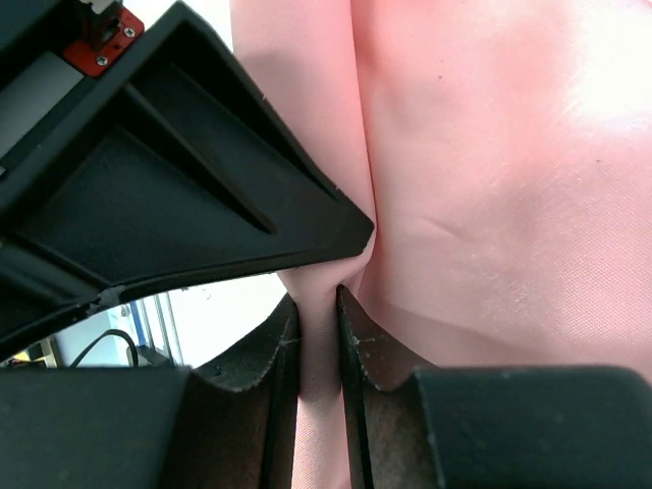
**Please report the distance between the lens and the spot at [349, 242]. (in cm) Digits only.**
12.2

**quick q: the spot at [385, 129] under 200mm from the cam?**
Yes

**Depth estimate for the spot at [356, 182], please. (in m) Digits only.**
0.131

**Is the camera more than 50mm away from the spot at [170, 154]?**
Yes

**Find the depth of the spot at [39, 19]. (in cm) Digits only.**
7.0

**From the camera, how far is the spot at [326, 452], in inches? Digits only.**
5.7

